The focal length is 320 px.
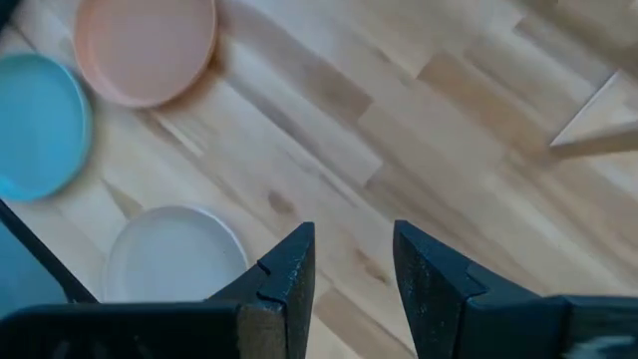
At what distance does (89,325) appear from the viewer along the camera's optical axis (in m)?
0.035

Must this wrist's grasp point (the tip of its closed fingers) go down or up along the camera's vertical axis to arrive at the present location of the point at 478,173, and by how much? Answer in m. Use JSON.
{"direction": "up", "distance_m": 0.026}

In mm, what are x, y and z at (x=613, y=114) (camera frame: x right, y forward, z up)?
(271, 299, 62)

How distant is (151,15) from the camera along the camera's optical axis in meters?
0.393

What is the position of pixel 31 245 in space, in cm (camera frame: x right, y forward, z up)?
(-38.9, 42.6, -8.7)

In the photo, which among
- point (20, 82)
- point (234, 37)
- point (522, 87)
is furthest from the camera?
point (20, 82)

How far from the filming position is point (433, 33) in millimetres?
332

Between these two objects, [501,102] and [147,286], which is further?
[147,286]

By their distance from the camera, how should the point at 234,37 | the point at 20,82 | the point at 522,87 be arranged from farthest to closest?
the point at 20,82 → the point at 234,37 → the point at 522,87

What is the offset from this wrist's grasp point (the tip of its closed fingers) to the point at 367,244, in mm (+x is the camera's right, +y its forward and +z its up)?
(36, 236, -50)

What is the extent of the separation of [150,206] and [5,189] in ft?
0.679

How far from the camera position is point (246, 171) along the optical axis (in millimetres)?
370

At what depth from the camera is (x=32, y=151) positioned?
16.56 inches

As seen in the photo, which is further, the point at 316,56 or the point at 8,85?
the point at 8,85

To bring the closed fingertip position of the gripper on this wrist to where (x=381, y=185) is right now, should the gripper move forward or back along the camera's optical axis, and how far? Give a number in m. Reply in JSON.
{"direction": "forward", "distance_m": 0.233}

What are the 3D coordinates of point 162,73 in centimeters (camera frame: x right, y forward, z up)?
(-19.5, 39.0, 13.0)

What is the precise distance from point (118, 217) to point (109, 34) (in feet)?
0.761

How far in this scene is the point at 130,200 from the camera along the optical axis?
399mm

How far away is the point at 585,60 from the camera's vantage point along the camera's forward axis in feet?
1.005

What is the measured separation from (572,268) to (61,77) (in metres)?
0.625

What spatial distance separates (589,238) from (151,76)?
0.508m

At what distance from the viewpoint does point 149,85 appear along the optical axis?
39.4cm

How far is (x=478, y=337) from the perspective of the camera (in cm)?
5.8

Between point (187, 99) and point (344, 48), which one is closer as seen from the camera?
point (344, 48)

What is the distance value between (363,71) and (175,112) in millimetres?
227

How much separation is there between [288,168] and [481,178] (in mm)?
202

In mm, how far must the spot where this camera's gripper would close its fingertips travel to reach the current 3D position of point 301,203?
252
